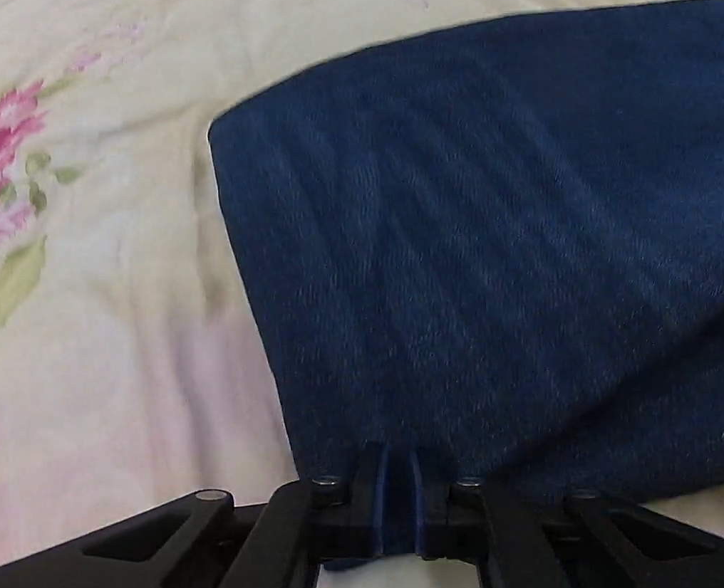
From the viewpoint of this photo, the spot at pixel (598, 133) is 8 in away.
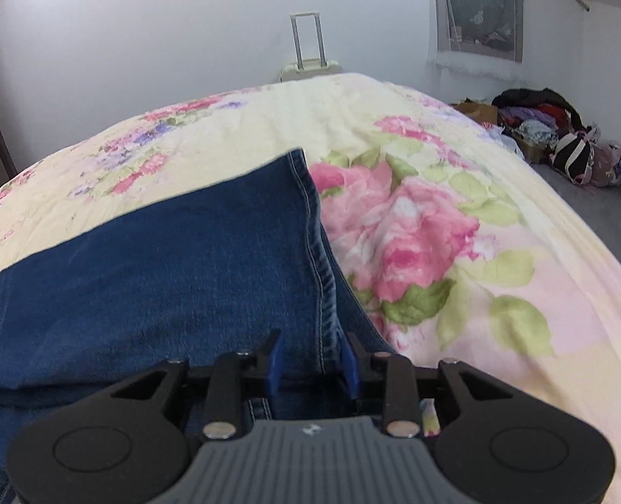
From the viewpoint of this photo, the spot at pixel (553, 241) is 9 in away.
